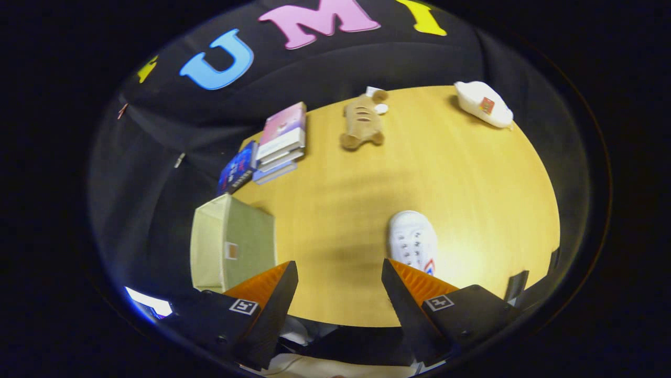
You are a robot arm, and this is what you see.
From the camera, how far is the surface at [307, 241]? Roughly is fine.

approximately 41 centimeters

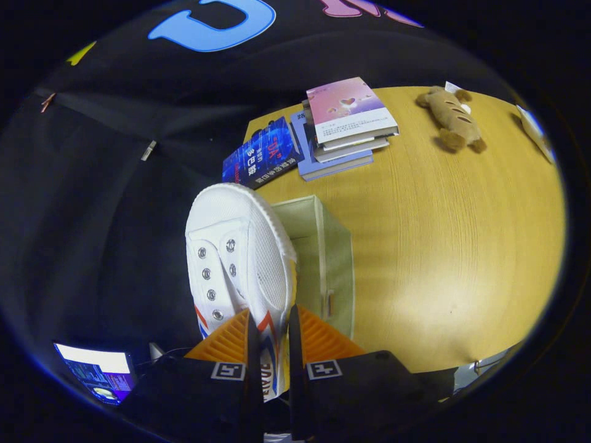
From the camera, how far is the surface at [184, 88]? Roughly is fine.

approximately 52 centimeters

